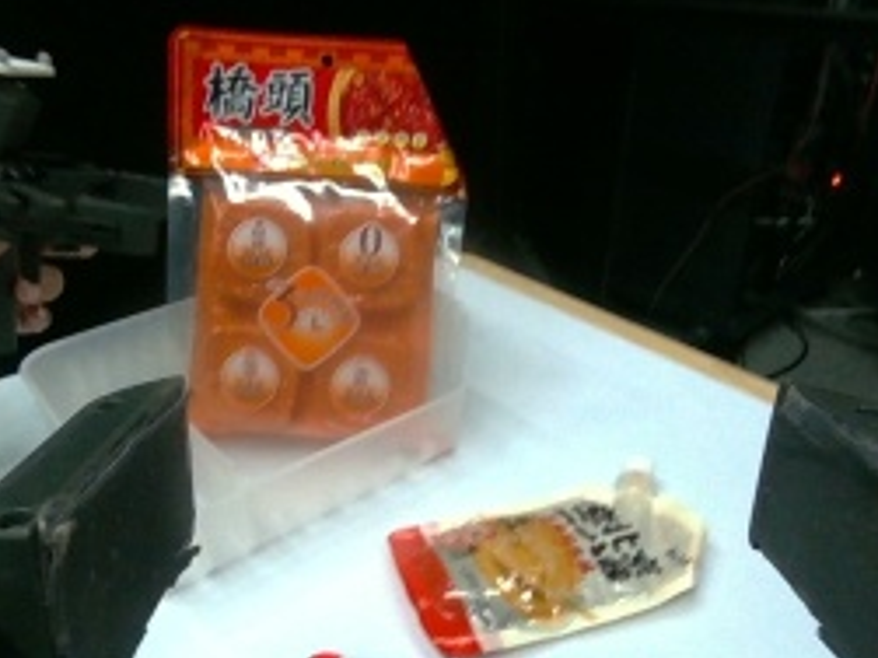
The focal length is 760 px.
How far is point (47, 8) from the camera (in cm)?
108.2
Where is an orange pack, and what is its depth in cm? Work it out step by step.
Pixel: (320, 197)
Edge pixels: (312, 436), (319, 40)
Size in pixels = sqrt((319 - 312)**2 + (436 - 40)**2) = 396 px
True size ~ 24.0 cm
Distance = focal length * true size / size in pixels = 760 * 24.0 / 396 = 46.1 cm
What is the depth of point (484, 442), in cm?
49.7
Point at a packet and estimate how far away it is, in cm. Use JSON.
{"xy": [519, 575], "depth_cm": 37.2}
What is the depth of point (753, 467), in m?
0.466
